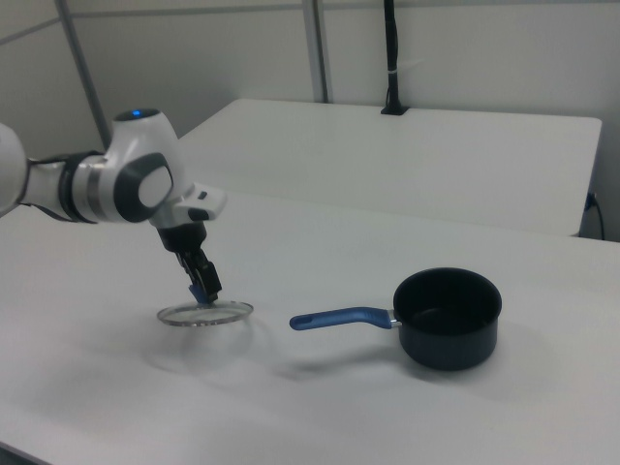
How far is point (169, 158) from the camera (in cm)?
87.6
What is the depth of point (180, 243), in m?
0.954
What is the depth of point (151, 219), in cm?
93.0
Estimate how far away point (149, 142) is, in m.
0.844
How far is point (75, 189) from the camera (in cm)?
81.5
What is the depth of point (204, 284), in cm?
97.5
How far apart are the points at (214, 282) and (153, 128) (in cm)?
28.1
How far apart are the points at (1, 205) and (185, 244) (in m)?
0.354
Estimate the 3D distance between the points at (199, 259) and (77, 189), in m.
0.235
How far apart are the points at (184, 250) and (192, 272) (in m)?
0.051
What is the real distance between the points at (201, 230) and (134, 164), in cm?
19.6
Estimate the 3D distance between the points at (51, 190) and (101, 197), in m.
0.083
